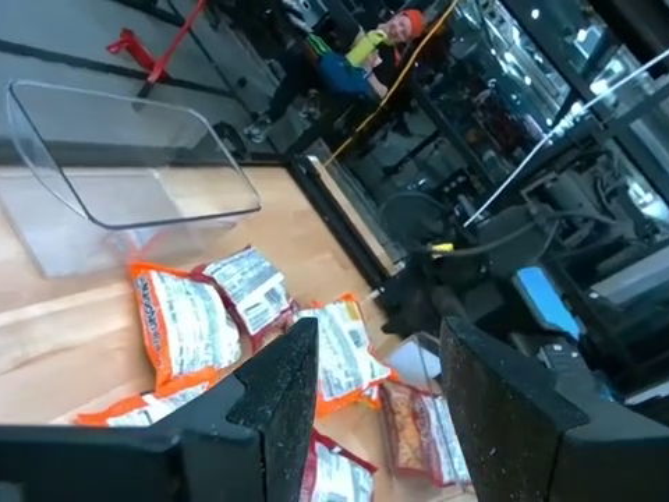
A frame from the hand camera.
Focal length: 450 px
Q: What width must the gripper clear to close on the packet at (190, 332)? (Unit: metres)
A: 0.080 metres
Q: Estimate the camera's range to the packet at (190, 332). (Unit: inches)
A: 16.8 inches
